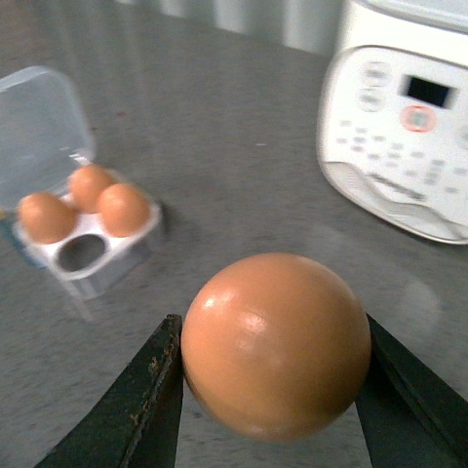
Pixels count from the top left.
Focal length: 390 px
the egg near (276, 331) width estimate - 38 millimeters
